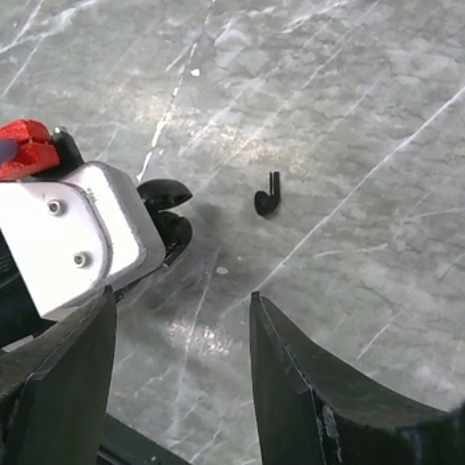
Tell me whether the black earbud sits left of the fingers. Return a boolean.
false
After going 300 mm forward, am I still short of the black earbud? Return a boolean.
false
